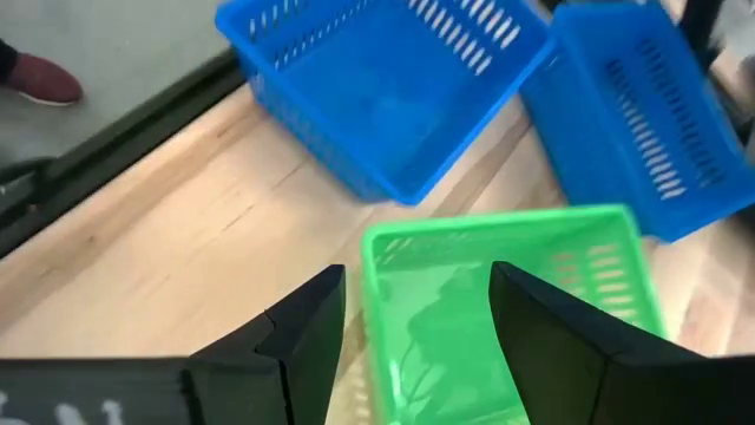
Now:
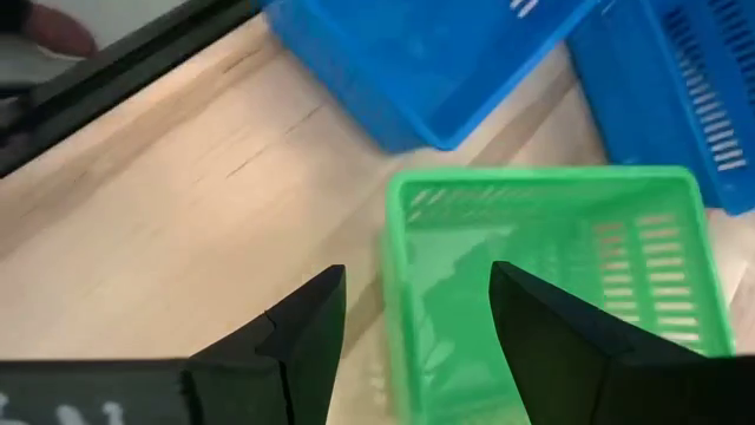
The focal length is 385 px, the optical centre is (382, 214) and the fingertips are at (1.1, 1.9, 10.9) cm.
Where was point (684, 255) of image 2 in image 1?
[628, 280]
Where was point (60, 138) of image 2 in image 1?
[73, 204]
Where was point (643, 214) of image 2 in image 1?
[590, 246]
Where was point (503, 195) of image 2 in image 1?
[465, 238]
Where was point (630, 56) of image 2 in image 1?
[575, 103]
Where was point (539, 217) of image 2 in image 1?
[500, 253]
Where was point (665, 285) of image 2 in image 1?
[616, 307]
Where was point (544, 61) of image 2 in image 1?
[500, 113]
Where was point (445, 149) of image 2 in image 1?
[411, 203]
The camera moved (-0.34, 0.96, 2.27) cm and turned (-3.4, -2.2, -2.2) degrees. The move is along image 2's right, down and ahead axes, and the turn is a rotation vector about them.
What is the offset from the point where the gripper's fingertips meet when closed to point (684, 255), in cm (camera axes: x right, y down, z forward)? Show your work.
Match in image 1: (628, 280)
Lens distortion: small
Without the rotation = (628, 280) rotated by (3.4, 2.2, 2.2) degrees = (645, 268)
Disparity in x = 645 − 684 = -39 px
Pixels from centre = 645 − 382 = 263 px
Depth = (focal length × move right − pixels from centre × move ahead) ÷ disparity = (385 × (-0.34) − 263 × 2.27) ÷ (-39) = (-130.9 − 597.01) ÷ (-39) = -727.91 ÷ (-39) = 18.7 cm
Right of the camera ≈ 14.9 cm
Down from the camera ≈ 2.0 cm
Offset = (right, down, depth) − fingertips = (14.9, 2.0, 18.7) − (1.1, 1.9, 10.9) = (13.8, 0.1, 7.8) cm
Between the fingers? no
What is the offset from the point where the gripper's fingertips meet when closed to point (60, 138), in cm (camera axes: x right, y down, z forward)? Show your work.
Match in image 1: (73, 204)
Lens distortion: small
Without the rotation = (73, 204) rotated by (3.4, 2.2, 2.2) degrees = (96, 170)
Disparity in x = 96 − 60 = 36 px
Pixels from centre = 96 − 382 = -286 px
Depth = (focal length × move right − pixels from centre × move ahead) ÷ disparity = (385 × (-0.34) − (-286) × 2.27) ÷ 36 = (-130.9 − (-649.22)) ÷ 36 = 518.32 ÷ 36 = 14.4 cm
Right of the camera ≈ -12.2 cm
Down from the camera ≈ -2.9 cm
Offset = (right, down, depth) − fingertips = (-12.2, -2.9, 14.4) − (1.1, 1.9, 10.9) = (-13.3, -4.8, 3.5) cm
Between the fingers? no
